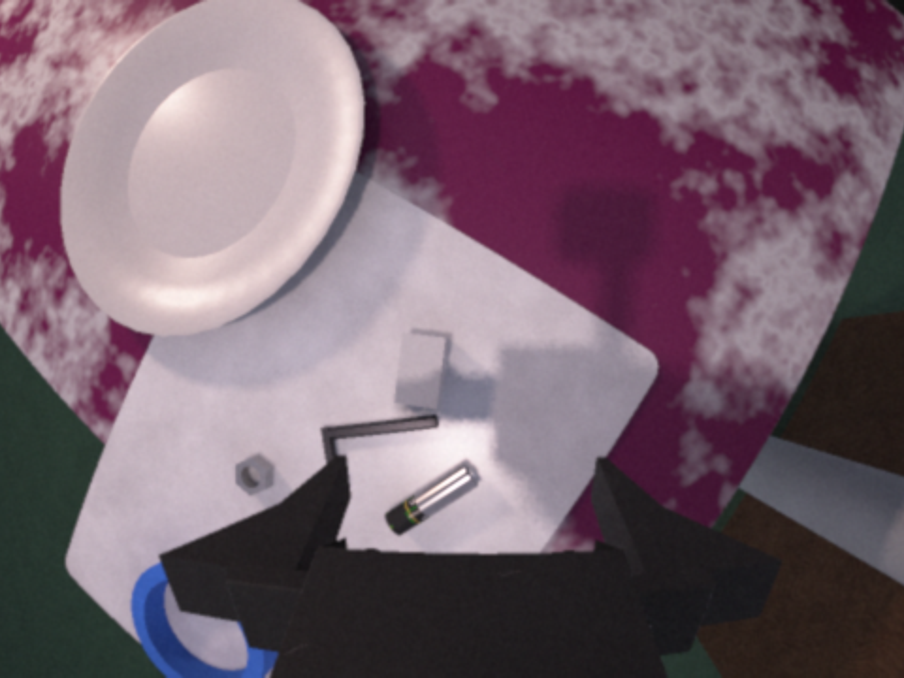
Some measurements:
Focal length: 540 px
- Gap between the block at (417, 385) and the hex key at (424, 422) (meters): 0.004 metres
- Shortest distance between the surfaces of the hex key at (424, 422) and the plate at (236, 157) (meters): 0.072 metres
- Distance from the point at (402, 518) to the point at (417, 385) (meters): 0.069 metres
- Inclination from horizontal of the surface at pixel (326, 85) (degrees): 28 deg
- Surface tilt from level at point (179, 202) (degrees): 0 deg
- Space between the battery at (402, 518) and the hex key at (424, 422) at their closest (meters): 0.022 metres
